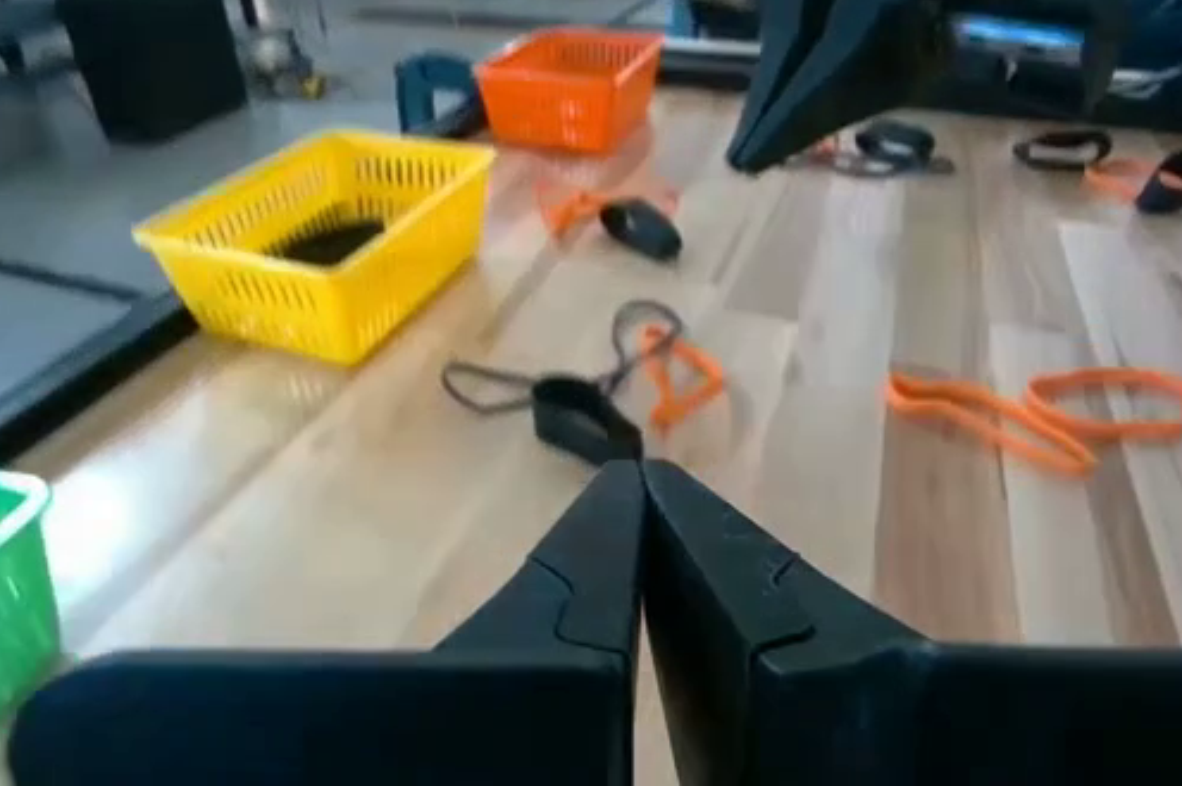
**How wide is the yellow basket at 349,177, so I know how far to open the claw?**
163 millimetres

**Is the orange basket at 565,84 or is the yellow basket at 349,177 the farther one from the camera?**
The orange basket

